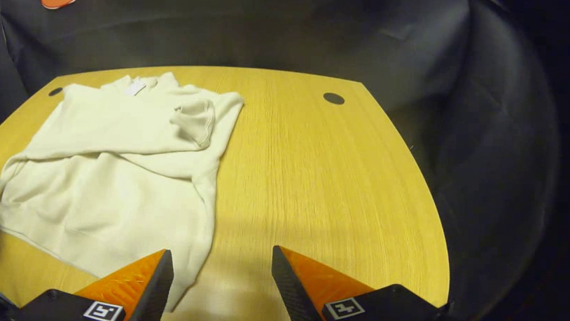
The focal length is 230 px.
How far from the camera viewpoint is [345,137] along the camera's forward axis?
438 mm

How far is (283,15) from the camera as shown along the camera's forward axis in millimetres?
499

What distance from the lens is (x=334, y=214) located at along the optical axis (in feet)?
1.004

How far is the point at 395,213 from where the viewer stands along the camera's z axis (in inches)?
12.74

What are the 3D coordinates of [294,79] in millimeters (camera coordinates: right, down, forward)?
(37, -253, 595)

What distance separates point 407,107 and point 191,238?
2.702 ft

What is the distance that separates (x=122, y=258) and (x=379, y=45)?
0.821m

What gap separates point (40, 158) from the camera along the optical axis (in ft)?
0.746

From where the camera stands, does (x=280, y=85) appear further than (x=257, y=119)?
Yes

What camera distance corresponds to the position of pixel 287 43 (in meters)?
0.569

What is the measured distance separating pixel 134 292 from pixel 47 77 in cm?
109.5

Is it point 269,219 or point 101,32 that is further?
point 101,32

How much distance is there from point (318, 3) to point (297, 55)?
19.5 centimetres

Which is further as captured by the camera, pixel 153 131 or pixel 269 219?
pixel 153 131

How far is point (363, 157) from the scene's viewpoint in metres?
0.405

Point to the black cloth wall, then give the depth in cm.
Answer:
(221, 32), 52.2 cm

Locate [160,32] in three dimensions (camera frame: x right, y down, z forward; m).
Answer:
(-0.337, -0.438, 0.487)

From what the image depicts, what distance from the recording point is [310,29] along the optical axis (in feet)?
1.757
